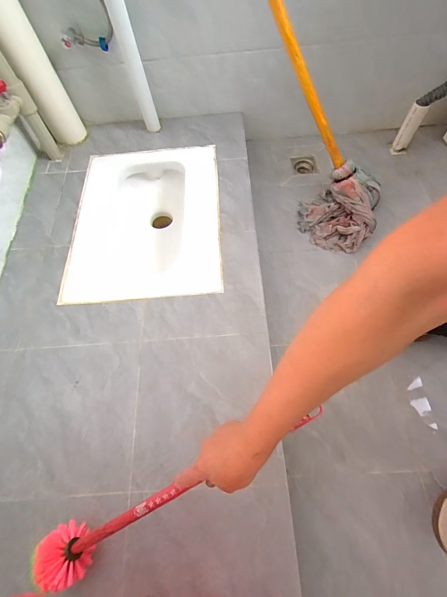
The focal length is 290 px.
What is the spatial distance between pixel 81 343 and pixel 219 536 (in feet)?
1.617

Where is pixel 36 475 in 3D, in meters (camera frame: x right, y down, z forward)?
(-0.371, 0.349, 0.573)

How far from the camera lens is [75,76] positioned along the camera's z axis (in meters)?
0.933

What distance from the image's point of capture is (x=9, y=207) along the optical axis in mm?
864

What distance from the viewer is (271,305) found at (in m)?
0.845

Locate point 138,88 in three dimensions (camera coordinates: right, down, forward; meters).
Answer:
(-0.284, -0.701, 0.968)

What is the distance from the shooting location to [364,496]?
63.5cm

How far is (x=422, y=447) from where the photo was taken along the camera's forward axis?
0.673m

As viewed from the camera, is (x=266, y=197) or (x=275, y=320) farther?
(x=266, y=197)

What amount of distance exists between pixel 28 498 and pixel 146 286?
0.576m

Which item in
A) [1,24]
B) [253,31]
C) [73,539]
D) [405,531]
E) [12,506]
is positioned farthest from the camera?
[253,31]

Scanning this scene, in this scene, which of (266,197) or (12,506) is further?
(266,197)

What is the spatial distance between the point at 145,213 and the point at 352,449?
956mm

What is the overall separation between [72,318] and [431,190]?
1190 mm

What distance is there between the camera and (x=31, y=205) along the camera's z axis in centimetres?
91.9

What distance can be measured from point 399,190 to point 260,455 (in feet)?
3.519

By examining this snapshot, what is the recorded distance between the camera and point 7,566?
50.4 cm

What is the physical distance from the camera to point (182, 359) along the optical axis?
2.176ft

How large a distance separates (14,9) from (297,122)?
0.919m

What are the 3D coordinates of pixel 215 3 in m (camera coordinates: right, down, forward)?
(-0.024, -0.849, 0.833)

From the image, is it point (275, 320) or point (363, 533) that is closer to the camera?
point (363, 533)

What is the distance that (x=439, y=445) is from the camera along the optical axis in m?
0.670

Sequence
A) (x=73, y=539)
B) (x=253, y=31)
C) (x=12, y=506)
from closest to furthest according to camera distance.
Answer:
(x=73, y=539) → (x=12, y=506) → (x=253, y=31)
